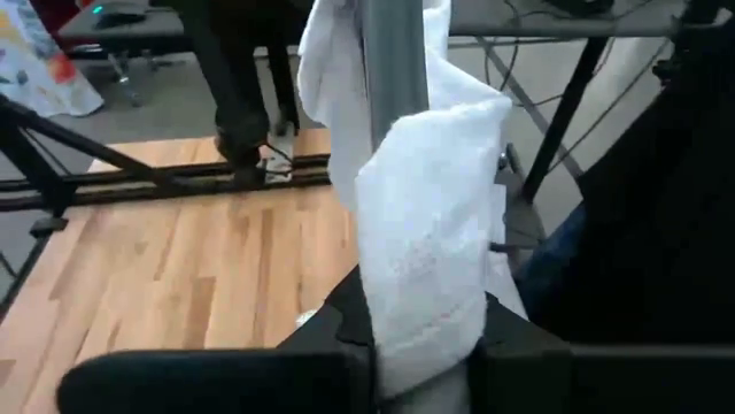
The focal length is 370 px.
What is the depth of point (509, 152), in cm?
183.0
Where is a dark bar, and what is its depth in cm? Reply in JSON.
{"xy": [593, 51], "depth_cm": 108.3}
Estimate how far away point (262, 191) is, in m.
0.737
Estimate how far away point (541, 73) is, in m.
2.459
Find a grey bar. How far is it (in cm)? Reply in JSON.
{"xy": [392, 23], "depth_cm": 8.1}
